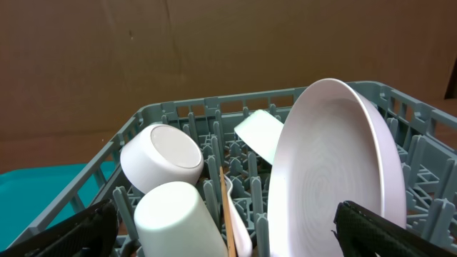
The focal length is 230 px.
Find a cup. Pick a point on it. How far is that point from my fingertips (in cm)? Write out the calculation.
Where the fingertips would meet: at (225, 212), depth ≈ 9.5 cm
Cup: at (176, 228), depth ≈ 17.3 cm
Forward = object depth - fingertip depth = 17.3 - 9.5 = 7.8 cm
Right of the fingertips ≈ -3.7 cm
Down from the fingertips ≈ 4.1 cm
Distance = √(forward² + right² + down²) = √(7.8² + (-3.7)² + 4.1²) = 9.6 cm
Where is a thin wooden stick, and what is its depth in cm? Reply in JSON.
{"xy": [230, 243], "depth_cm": 23.6}
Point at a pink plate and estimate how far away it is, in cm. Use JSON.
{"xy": [337, 165], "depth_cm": 20.4}
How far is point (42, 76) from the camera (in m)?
0.612
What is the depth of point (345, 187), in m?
0.191
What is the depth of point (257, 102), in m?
0.518
